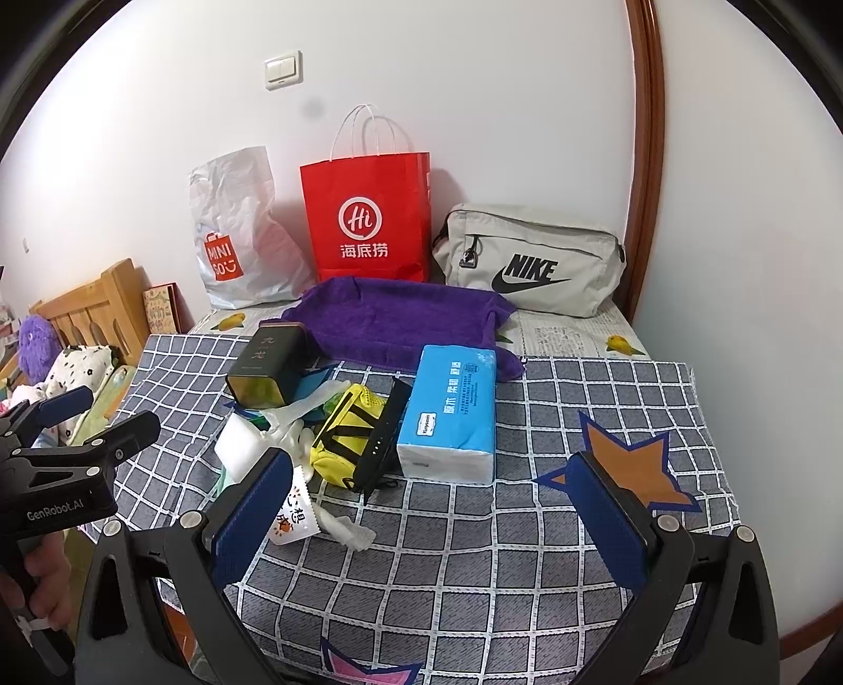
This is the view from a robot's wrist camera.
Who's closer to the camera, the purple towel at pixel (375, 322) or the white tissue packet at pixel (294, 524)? The white tissue packet.
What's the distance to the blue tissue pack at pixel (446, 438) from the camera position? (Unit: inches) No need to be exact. 11 inches.
